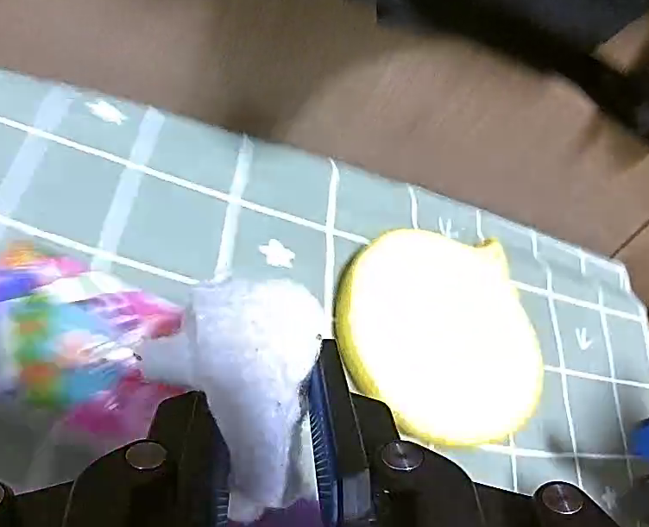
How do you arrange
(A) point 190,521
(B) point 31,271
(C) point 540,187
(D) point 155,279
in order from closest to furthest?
(A) point 190,521, (B) point 31,271, (D) point 155,279, (C) point 540,187

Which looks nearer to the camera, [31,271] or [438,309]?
[31,271]

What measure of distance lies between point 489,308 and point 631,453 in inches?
5.29

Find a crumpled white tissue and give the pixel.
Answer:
[259, 363]

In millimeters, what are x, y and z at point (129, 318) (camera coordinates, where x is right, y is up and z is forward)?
(-73, -22, 190)

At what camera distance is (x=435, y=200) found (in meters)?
0.306

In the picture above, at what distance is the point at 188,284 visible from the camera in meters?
0.210

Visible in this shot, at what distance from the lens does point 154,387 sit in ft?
0.589

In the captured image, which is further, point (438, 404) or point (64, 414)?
point (438, 404)

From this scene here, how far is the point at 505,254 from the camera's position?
0.311 metres

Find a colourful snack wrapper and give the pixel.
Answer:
(61, 330)

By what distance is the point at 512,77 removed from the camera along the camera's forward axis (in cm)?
23.7

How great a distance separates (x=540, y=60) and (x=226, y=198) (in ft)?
0.549

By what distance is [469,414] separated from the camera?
0.763ft

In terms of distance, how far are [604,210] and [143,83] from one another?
0.935ft

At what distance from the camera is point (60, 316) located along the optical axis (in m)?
0.177

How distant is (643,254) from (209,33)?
335 mm

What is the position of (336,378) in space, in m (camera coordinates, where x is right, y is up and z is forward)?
(0.003, -0.024, 0.108)

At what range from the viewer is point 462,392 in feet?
0.781
